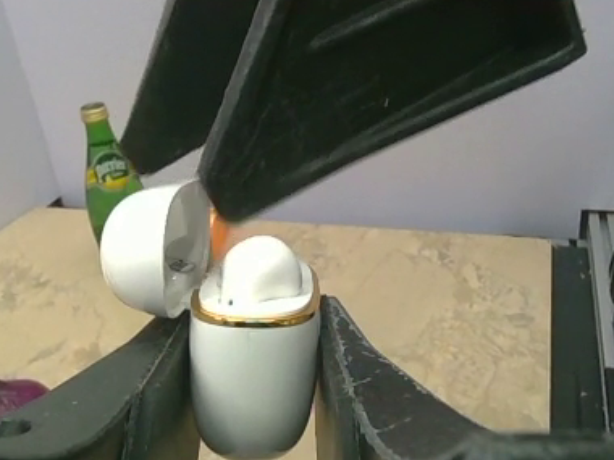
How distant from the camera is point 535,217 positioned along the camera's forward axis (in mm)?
728

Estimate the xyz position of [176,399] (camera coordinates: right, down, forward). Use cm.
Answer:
(-2.1, 2.7, 10.1)

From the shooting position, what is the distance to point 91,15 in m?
0.794

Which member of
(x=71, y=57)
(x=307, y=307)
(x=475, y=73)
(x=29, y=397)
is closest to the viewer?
(x=307, y=307)

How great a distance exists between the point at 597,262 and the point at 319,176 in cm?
57.8

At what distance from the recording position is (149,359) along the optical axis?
0.103 metres

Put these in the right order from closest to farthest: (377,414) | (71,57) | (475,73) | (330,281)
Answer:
(377,414), (475,73), (330,281), (71,57)

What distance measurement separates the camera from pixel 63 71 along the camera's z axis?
33.49 inches

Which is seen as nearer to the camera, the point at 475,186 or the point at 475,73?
the point at 475,73

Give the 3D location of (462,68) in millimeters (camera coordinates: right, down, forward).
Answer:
(32, -33, 130)

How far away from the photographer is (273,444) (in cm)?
10.8

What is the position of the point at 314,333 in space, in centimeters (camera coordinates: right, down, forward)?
(0.1, 1.8, 11.1)

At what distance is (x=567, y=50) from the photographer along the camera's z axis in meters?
0.123

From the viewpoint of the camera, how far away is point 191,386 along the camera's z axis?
0.362 ft

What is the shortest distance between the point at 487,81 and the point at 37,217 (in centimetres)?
85.7

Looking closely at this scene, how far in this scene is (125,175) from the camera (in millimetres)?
674

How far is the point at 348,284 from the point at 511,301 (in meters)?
0.157

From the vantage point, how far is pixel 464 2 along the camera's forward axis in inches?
4.92

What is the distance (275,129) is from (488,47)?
4.9 cm

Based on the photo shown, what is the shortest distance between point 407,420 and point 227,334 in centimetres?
3.5

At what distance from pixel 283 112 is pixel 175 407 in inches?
2.20

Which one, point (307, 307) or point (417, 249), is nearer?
point (307, 307)

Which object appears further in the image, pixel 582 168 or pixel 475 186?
pixel 475 186
